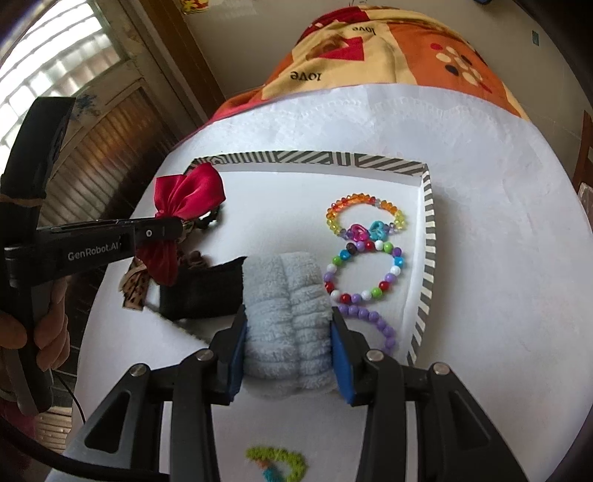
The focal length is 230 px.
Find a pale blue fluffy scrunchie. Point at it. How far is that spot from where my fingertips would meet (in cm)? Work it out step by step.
Where the fingertips would meet: at (288, 316), depth ≈ 12.9 cm
Pale blue fluffy scrunchie: at (287, 297), depth ≈ 11.0 cm
Forward = object depth - fingertip depth = 11.0 - 12.9 = -1.9 cm
Right of the fingertips ≈ -0.1 cm
Down from the fingertips ≈ -1.5 cm
Total distance = √(forward² + right² + down²) = √((-1.9)² + (-0.1)² + (-1.5)²) = 2.4 cm
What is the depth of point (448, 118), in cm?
21.3
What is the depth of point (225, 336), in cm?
8.8
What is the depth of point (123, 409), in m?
0.045
